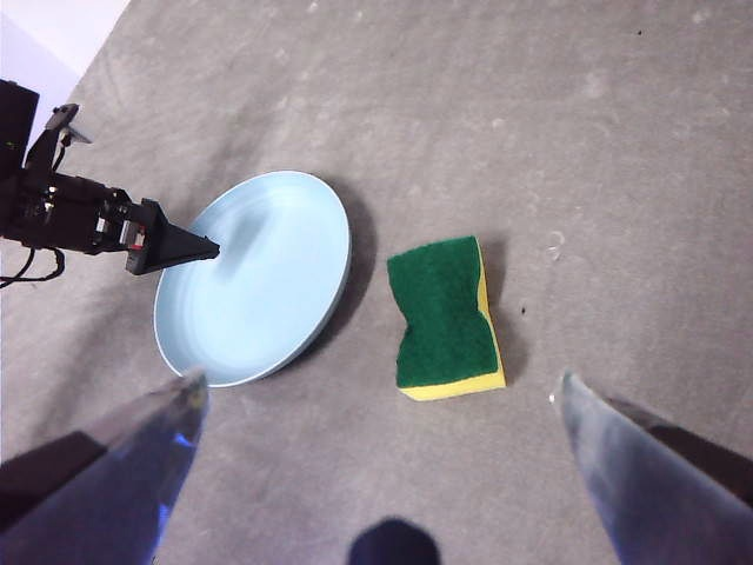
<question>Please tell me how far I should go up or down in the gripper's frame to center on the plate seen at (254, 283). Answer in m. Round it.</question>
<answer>down by 0.10</answer>
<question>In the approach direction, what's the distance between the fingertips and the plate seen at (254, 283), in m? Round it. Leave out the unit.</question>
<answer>0.33</answer>
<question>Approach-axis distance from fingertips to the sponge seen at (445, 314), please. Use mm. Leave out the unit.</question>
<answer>199</answer>
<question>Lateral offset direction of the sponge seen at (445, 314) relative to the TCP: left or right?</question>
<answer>right</answer>
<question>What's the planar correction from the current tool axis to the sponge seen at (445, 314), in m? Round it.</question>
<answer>right by 0.04 and down by 0.07</answer>
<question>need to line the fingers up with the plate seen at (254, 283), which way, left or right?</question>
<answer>left</answer>
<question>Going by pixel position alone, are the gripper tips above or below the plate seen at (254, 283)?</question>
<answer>below</answer>
